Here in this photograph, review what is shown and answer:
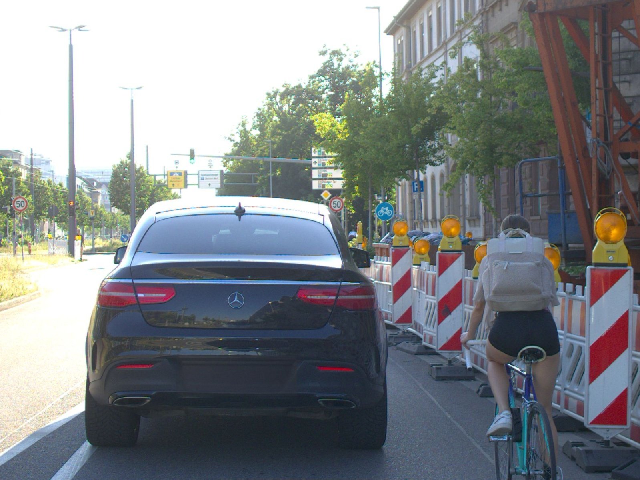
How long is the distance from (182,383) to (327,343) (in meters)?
0.90

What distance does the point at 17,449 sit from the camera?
366 inches

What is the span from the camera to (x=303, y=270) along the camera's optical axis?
8.39 metres

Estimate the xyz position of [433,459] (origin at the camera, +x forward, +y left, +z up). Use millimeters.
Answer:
(9230, -758, -1466)

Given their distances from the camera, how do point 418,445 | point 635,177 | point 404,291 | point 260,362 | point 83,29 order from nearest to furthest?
point 260,362 < point 418,445 < point 635,177 < point 404,291 < point 83,29

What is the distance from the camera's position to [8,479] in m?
8.25

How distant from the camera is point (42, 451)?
921cm

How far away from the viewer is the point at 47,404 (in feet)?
38.7

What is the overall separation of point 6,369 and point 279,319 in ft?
22.8

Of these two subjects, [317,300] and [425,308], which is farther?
[425,308]

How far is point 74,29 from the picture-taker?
72.8m

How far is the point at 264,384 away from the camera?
834cm

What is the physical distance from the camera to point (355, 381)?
8304 mm

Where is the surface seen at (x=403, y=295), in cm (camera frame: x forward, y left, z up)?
(1805, -110, -73)

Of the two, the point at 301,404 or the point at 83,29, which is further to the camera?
the point at 83,29

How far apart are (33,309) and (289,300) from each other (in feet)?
57.3

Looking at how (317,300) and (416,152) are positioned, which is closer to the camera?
(317,300)

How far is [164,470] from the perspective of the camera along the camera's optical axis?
8.59m

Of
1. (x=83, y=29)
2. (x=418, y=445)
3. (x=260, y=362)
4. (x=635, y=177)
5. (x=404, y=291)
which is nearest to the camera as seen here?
(x=260, y=362)

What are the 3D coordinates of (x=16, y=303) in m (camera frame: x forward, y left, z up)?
(24.78, 5.51, -1.15)

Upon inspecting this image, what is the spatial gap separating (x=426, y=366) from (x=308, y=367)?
7238mm

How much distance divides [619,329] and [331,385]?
6.37 feet

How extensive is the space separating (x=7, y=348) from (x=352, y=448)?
29.5 ft
